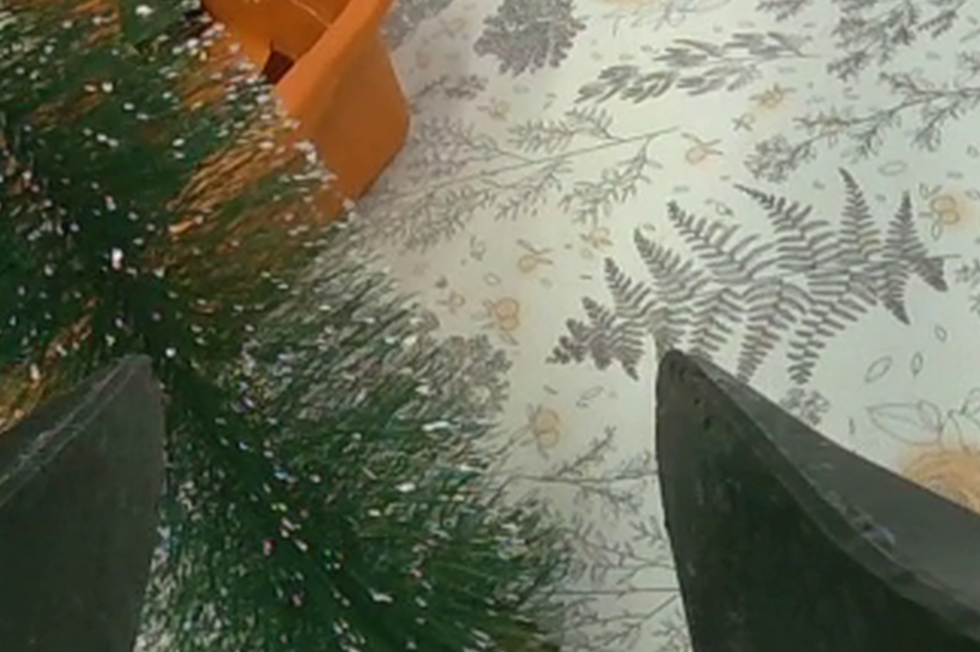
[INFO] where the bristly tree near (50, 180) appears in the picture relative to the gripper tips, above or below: above
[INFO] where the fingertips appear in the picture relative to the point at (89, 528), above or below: above
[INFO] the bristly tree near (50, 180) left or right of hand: left
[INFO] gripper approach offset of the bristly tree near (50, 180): 8cm
